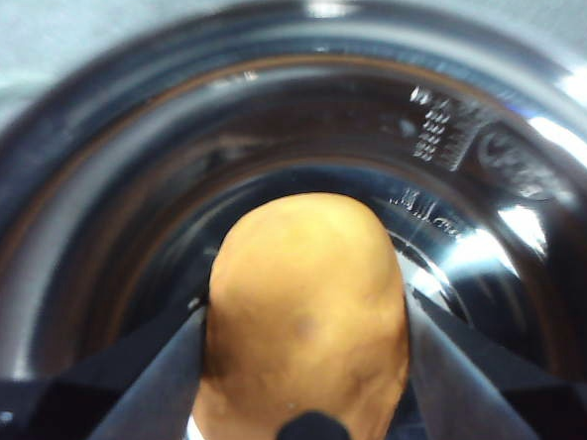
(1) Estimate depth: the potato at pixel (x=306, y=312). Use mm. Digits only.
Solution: 106
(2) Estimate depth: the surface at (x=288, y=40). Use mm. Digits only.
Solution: 148
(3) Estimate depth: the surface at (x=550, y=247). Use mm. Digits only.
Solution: 151
